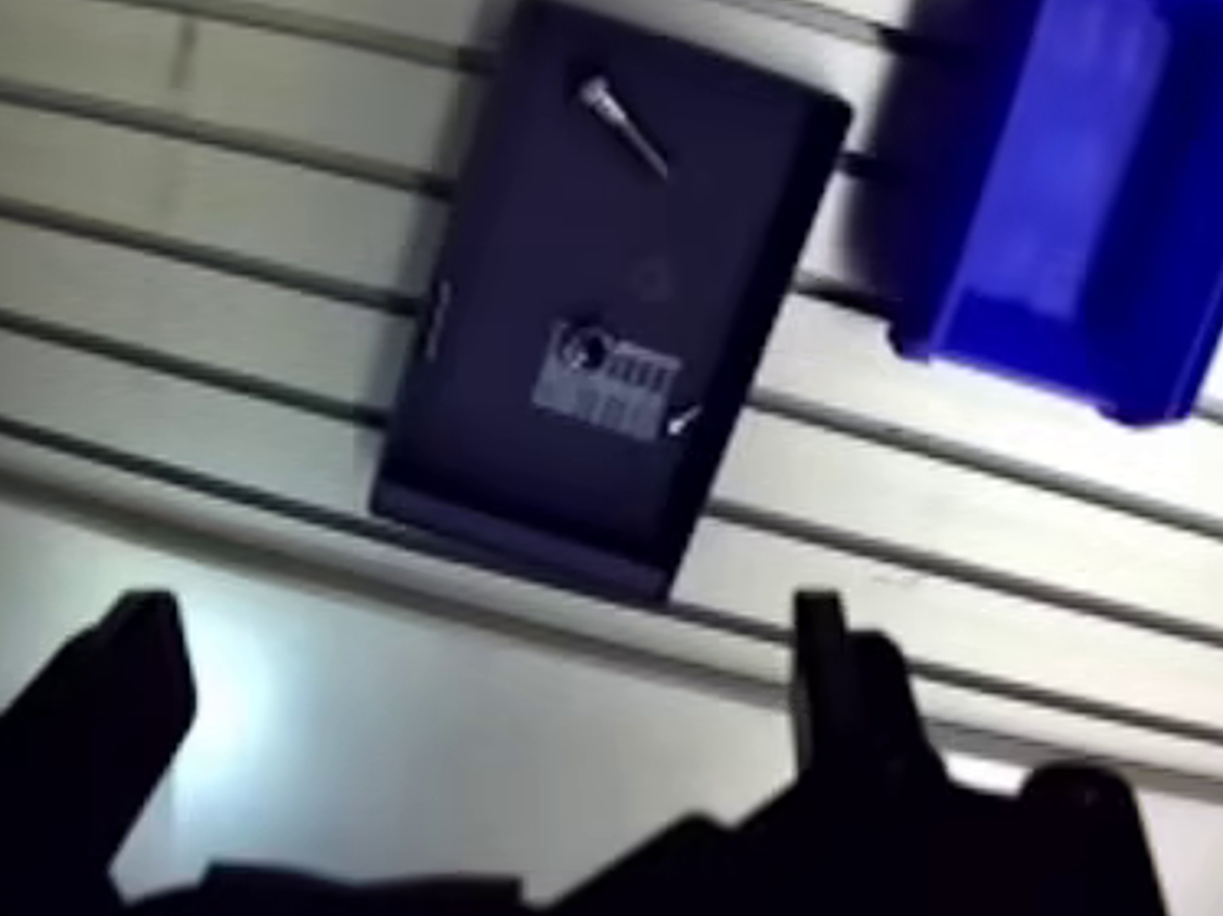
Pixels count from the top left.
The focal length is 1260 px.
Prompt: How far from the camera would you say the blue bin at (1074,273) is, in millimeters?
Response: about 477 mm

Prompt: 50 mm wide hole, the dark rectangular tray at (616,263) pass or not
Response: no

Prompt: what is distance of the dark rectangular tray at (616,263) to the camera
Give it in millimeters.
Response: about 471 mm

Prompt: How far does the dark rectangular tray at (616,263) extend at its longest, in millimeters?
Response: about 207 mm

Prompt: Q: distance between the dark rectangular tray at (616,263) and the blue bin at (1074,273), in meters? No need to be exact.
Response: about 0.18 m

